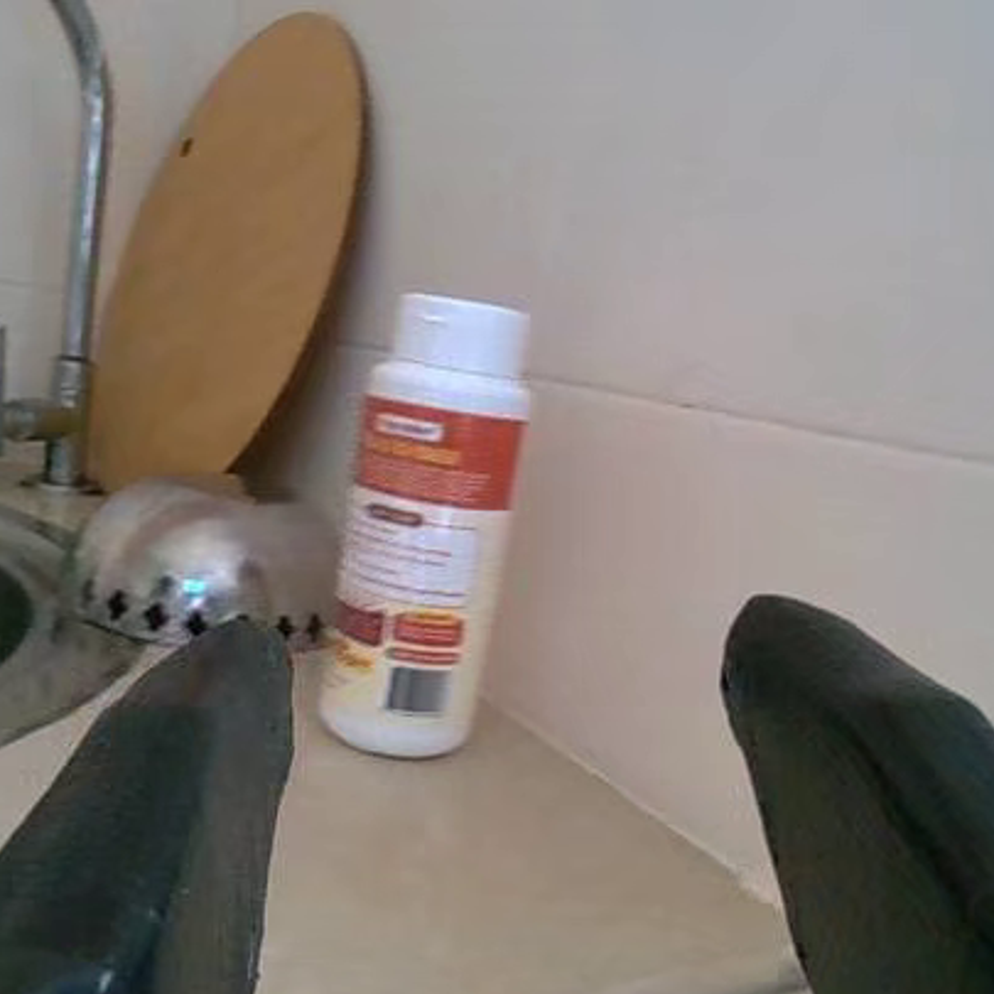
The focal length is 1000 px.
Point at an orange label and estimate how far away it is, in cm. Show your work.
Pixel: (433, 455)
Edge pixels: (361, 442), (513, 468)
Apparent span = sqrt((513 - 361)^2 + (468 - 442)^2) = 154 px
Physical span ≈ 4.6 cm
Depth = focal length * physical span / apparent span = 1000 * 4.6 / 154 = 29.9 cm
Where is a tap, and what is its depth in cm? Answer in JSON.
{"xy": [50, 418], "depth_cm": 58.7}
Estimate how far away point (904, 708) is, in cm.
7.4
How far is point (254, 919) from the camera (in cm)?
8.3
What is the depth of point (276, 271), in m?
0.50
